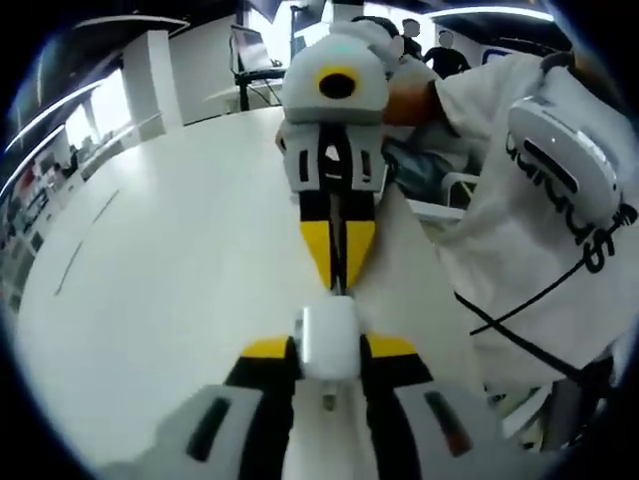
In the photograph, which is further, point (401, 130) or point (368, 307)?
point (401, 130)

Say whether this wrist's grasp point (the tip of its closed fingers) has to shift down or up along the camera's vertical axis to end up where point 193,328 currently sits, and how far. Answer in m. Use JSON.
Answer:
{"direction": "down", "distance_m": 0.021}

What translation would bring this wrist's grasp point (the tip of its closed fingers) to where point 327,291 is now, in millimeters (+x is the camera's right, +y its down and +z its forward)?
(6, -10, 34)

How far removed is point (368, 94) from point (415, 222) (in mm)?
140

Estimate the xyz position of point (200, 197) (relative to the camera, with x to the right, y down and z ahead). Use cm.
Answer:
(-17.0, -5.7, 25.2)

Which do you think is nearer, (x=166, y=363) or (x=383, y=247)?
(x=166, y=363)

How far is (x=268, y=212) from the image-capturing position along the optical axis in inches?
8.80

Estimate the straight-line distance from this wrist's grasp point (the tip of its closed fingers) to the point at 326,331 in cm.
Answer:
1.9

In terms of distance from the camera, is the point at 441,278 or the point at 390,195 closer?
the point at 441,278

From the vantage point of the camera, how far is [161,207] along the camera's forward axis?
0.802 feet

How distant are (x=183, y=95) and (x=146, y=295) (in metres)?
5.546

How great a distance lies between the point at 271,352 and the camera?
8.9cm

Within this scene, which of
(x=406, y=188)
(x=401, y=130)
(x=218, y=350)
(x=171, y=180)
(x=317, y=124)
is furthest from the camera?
(x=406, y=188)

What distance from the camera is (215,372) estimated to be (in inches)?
4.40

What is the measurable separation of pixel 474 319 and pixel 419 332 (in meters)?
0.218

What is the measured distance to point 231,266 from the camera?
17.5cm

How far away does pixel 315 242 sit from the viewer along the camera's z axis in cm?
14.3

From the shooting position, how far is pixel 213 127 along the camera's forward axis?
51.0 cm

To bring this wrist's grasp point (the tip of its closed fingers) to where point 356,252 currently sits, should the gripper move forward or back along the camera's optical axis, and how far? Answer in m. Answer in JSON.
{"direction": "forward", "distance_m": 0.022}

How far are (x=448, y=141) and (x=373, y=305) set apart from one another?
0.740 metres

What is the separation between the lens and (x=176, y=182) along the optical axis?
0.950 feet

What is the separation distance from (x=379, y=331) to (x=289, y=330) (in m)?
0.064

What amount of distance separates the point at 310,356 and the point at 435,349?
0.093m

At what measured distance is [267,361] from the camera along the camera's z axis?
0.082 metres

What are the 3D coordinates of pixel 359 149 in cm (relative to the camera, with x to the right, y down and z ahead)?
(2.8, -6.9, 15.1)

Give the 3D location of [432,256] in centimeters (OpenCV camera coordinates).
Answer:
(10.2, 1.6, 17.7)

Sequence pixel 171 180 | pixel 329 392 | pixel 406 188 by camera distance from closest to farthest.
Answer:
pixel 329 392, pixel 171 180, pixel 406 188
